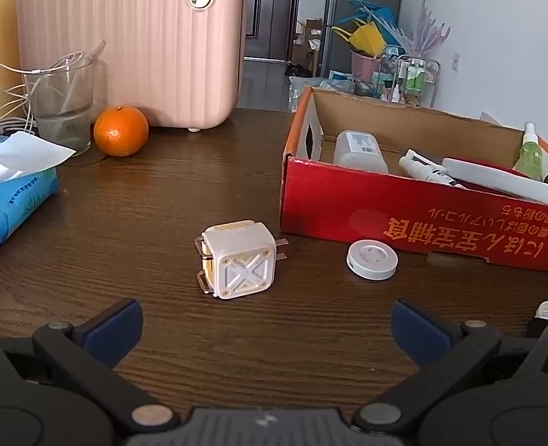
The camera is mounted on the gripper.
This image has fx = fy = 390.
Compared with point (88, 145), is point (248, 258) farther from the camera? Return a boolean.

false

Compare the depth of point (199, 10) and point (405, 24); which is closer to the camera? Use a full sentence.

Looking at point (199, 10) and point (405, 24), the camera sits closer to point (199, 10).

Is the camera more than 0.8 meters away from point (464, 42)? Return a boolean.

true

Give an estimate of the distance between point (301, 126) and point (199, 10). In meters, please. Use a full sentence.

In the real scene, point (301, 126) and point (199, 10) are separated by 0.186 meters, point to point.

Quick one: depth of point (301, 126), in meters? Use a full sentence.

Along the camera's viewing axis, point (301, 126) is 0.357 meters out.

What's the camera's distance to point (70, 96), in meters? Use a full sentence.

The camera is separated from point (70, 96) by 0.389 meters.

